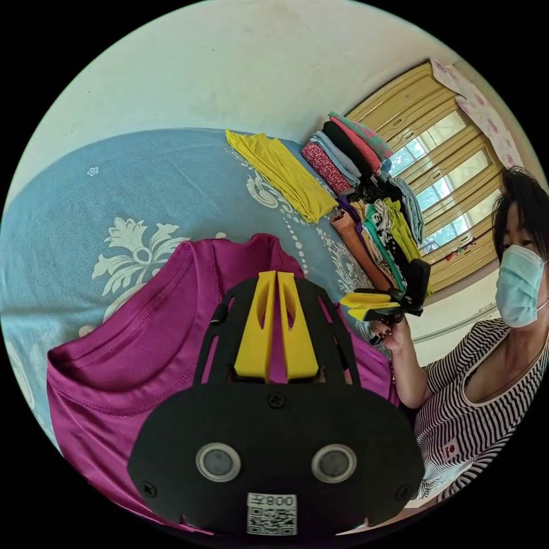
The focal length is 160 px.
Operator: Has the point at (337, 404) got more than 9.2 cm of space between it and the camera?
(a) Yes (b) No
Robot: b
